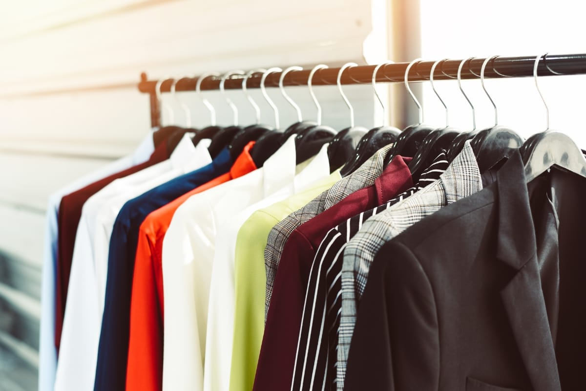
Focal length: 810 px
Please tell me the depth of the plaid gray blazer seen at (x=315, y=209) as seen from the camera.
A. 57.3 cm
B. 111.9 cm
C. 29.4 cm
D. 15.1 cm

B. 111.9 cm

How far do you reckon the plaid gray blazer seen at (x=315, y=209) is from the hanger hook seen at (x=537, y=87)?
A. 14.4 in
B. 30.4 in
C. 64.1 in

A. 14.4 in

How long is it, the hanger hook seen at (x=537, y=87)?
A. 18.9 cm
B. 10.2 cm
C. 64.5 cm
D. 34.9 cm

B. 10.2 cm

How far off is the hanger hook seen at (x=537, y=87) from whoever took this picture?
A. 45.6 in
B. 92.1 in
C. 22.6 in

A. 45.6 in

